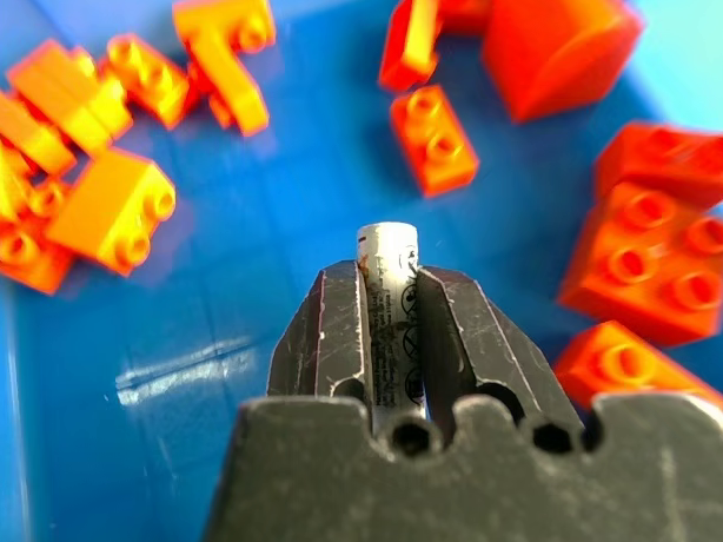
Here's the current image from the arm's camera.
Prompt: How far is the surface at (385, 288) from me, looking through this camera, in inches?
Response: Around 3.7 inches.

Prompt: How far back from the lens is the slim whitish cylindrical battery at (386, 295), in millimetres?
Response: Around 95 millimetres.

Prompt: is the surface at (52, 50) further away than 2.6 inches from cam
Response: Yes.

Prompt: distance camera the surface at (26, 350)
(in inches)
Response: Around 5.4 inches.

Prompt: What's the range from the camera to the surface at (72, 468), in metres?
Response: Around 0.130 metres.

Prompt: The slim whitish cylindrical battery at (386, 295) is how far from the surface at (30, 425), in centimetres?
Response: Around 11.5 centimetres.

